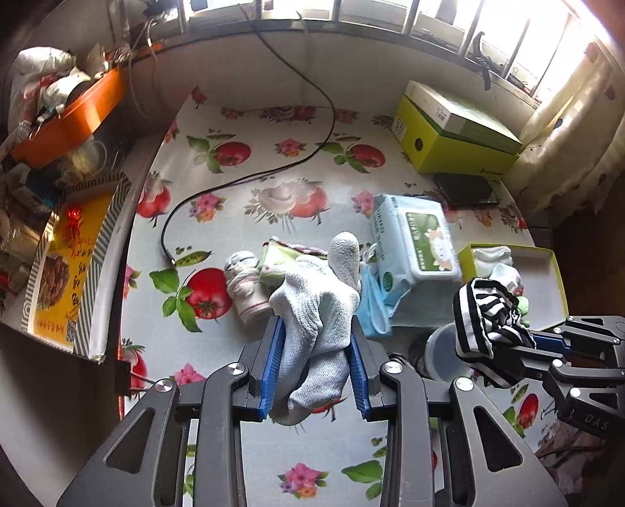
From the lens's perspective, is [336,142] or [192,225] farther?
[336,142]

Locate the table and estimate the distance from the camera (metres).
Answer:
(250, 218), 0.329 metres

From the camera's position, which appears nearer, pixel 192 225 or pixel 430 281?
pixel 430 281

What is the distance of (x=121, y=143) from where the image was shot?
356 millimetres

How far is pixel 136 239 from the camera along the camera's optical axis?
11.02 inches

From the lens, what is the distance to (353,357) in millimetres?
91

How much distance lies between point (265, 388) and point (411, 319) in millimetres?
227

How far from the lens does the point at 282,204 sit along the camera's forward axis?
343mm

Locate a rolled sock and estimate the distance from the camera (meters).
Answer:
(244, 289), 0.244 meters

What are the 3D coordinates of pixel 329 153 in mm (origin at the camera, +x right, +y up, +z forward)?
(32, 195, 400)

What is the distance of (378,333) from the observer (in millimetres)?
254

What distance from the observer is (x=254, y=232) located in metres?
0.32

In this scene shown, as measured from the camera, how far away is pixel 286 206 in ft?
1.12

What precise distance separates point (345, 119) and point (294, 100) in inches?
4.68

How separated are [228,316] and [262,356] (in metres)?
0.20

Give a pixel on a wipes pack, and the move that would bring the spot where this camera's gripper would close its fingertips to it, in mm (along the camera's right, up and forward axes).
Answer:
[414, 242], offset (118, 57, 126)

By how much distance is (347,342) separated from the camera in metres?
0.10

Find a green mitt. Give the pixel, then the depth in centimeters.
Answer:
[277,261], 25.2 centimeters

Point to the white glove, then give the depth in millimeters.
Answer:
(316, 312), 96 millimeters

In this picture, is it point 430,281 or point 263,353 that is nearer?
point 263,353

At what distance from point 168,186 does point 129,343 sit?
0.807 ft

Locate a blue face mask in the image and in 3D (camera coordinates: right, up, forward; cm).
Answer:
(371,304), at (6.9, -4.9, 26.5)

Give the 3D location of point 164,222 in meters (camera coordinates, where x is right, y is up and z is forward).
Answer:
(-0.221, 0.060, 0.311)
